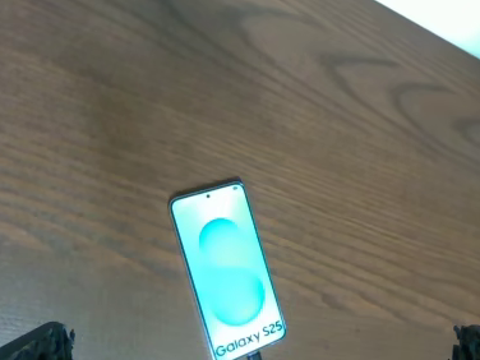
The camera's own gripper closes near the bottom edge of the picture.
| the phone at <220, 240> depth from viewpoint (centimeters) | 35.8 |
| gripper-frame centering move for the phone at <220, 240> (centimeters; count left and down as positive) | (+3.5, +11.5) |
